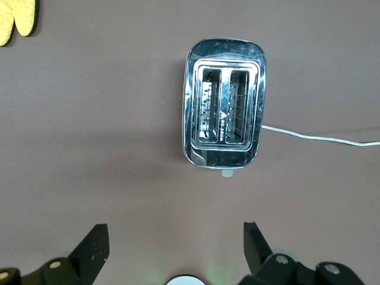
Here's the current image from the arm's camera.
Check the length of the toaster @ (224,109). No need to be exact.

Estimated 25 centimeters.

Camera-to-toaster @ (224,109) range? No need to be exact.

Around 44 centimeters.

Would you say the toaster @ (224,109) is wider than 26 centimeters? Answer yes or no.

no

